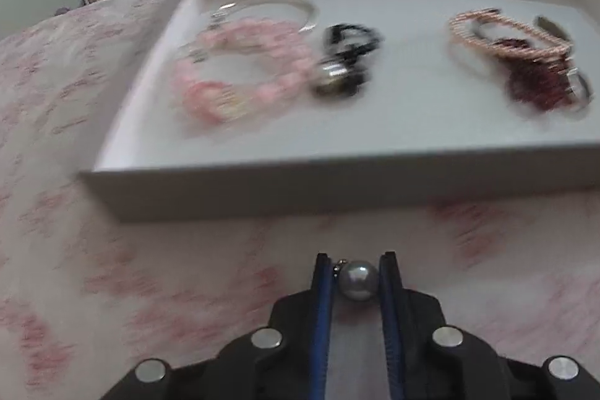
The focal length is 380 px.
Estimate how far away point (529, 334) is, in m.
0.11
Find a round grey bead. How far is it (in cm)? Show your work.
Location: (356, 282)
Edges: (357, 260), (357, 301)
Apparent span = 301 - 260 = 41 px
Real span ~ 1.3 cm
Distance = focal length * real span / apparent span = 380 * 1.3 / 41 = 12.0 cm
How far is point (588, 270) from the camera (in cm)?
12.5
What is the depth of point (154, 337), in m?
0.11
